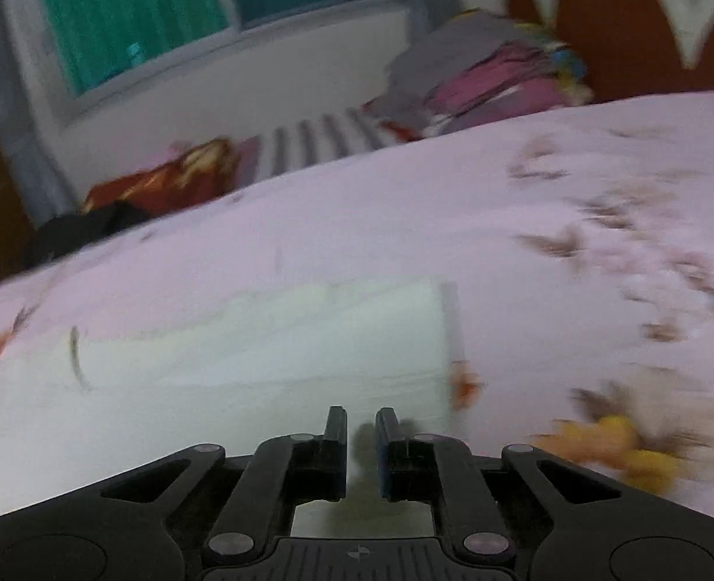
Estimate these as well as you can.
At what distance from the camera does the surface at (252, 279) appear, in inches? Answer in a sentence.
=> From the lens, the surface at (252, 279) is about 12.1 in away.
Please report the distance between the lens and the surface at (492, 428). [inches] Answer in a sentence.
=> In camera coordinates, the surface at (492, 428) has a depth of 6.9 in.
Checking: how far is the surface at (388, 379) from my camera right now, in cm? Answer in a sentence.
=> The z-distance from the camera to the surface at (388, 379) is 20.6 cm.
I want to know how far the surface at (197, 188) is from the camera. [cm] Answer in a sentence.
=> From the viewpoint of this photo, the surface at (197, 188) is 106.1 cm away.
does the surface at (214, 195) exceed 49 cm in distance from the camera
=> yes
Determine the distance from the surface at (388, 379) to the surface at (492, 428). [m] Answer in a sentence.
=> A string stretched from the surface at (388, 379) to the surface at (492, 428) would measure 0.056 m.
